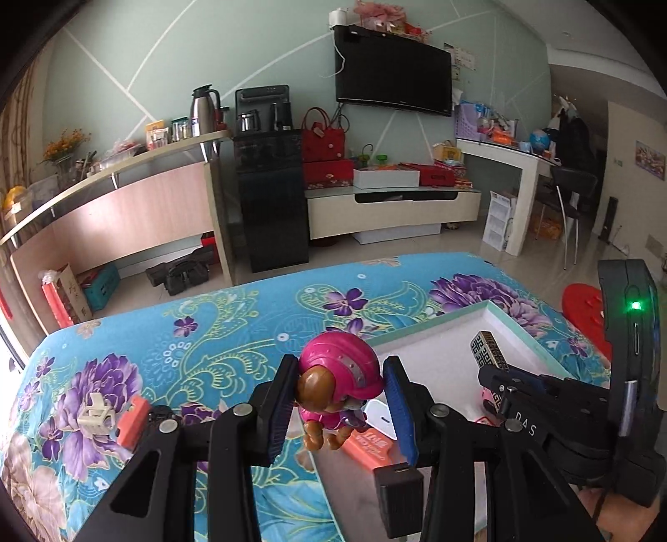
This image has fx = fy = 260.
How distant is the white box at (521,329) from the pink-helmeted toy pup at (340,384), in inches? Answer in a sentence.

The direct distance between the pink-helmeted toy pup at (340,384) and the white box at (521,329) works out to 11.9 inches.

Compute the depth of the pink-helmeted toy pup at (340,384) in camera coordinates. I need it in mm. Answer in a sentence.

The pink-helmeted toy pup at (340,384) lies at roughly 100 millimeters from the camera.

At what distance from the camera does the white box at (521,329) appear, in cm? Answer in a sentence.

The estimated depth of the white box at (521,329) from the camera is 27.7 centimeters.

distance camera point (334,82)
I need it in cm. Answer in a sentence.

Relative to the camera, point (334,82) sits at a depth of 116.2 centimeters.

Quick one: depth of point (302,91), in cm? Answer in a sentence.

Along the camera's viewing axis, point (302,91) is 114.2 centimeters out.

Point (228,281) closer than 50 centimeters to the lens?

no

